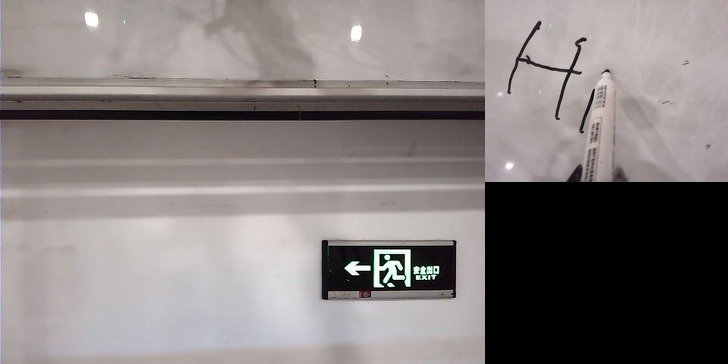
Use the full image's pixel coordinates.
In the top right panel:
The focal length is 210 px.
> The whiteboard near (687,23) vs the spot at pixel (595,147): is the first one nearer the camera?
No
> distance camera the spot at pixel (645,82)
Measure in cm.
It's roughly 16.3 centimeters from the lens.
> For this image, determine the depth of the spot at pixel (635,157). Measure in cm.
It's roughly 18.9 centimeters from the lens.
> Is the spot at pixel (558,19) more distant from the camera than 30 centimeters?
No
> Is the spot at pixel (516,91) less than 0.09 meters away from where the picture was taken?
No
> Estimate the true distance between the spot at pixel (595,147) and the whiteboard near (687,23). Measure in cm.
Looks like 10.4 centimeters.
